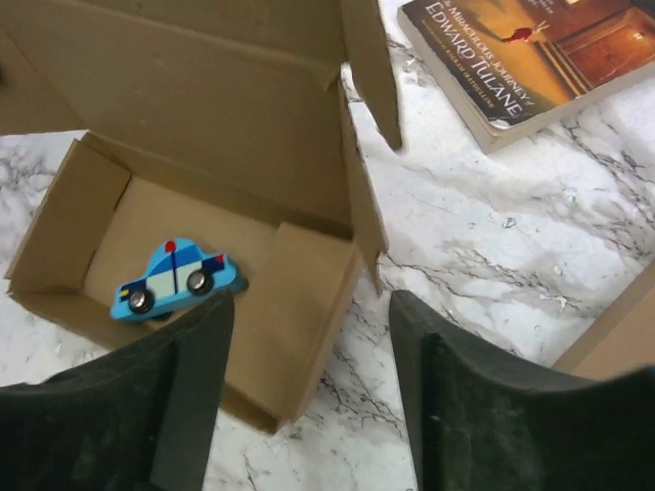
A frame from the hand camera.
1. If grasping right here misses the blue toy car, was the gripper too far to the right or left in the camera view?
right
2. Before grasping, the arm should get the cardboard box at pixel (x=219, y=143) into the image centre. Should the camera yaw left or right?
left
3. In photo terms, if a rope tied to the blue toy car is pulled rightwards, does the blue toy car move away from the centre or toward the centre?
toward the centre
